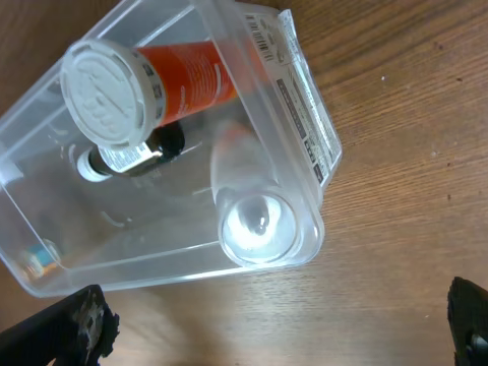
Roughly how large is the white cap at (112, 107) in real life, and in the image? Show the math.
Physical size ≈ 3.3 cm
Endpoints: (112, 43), (112, 148)
Size in the image = 148 - 43 = 105 px
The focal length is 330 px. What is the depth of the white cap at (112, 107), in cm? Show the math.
Depth = focal length · physical size / size in the image = 330 · 3.3 / 105 = 10.4 cm
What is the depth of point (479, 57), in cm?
17.0
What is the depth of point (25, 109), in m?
0.227
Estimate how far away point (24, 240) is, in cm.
31.9
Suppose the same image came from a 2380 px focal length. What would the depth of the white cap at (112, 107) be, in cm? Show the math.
Depth = focal length · physical size / size in the image = 2380 · 3.3 / 105 = 74.8 cm
